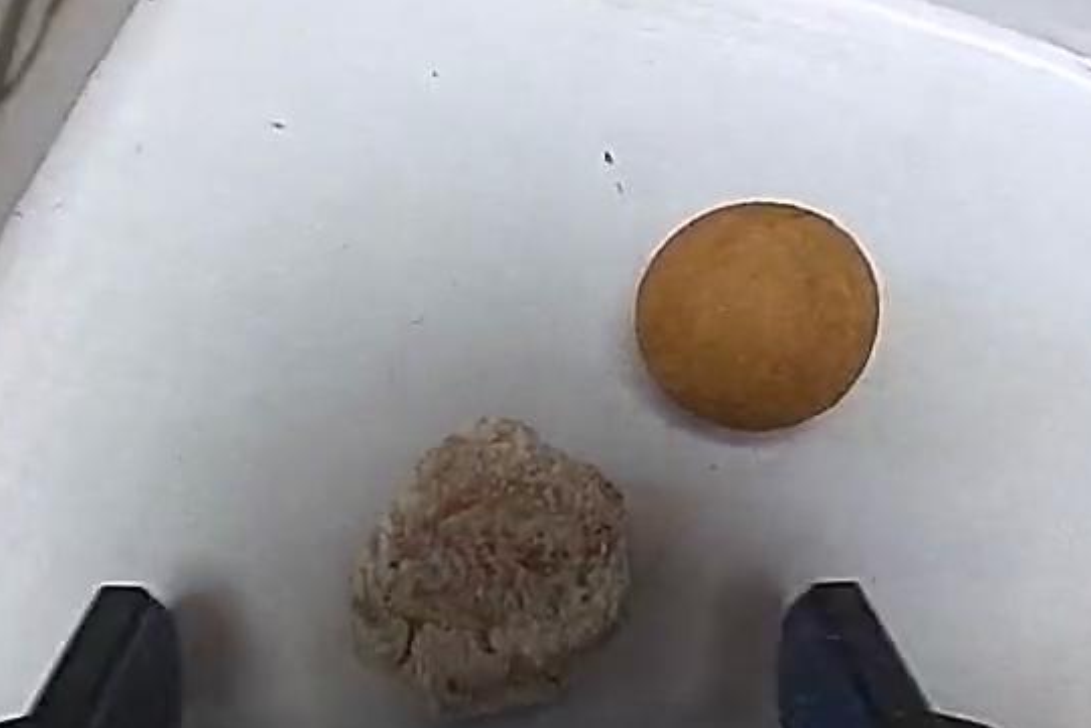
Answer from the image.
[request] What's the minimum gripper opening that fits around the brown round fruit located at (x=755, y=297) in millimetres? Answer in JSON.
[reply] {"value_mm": 28}
